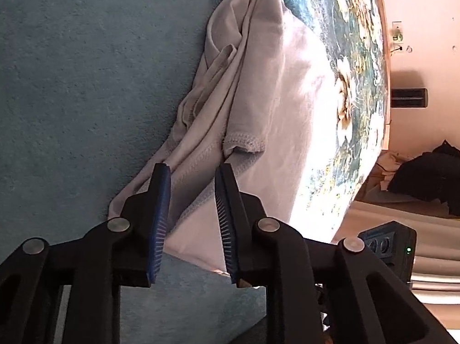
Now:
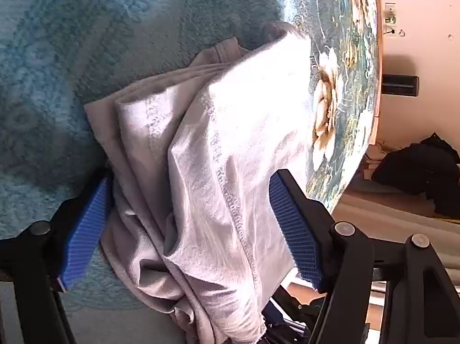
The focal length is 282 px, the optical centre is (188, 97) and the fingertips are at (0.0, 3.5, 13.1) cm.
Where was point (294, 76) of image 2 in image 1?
[322, 67]
